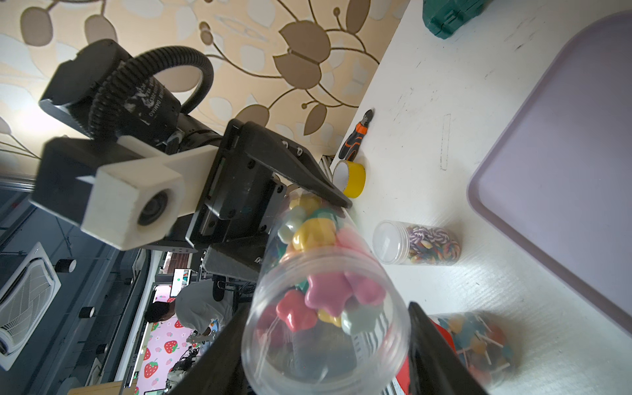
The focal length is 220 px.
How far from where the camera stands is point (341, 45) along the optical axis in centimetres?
59.0

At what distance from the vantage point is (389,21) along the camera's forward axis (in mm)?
573

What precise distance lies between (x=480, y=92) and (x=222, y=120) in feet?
2.030

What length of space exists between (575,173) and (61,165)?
38.3cm

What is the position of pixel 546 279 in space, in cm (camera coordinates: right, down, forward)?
(23.7, 8.6, 23.3)

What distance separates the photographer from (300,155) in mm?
189

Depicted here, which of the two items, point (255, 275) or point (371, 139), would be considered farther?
point (371, 139)

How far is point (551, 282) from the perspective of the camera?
230 millimetres

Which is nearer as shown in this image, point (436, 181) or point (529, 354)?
point (529, 354)

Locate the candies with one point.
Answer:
(328, 291)

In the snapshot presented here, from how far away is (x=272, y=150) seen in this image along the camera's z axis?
0.152 m

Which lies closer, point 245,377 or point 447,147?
point 245,377

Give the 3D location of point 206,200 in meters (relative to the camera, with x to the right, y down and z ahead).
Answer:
(-0.088, 0.005, 0.169)

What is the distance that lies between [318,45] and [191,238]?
57.4 centimetres

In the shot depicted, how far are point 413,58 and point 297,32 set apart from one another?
0.292 metres

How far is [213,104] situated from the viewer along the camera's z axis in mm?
620

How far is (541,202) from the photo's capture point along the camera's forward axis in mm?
243

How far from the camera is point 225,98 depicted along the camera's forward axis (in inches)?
24.33
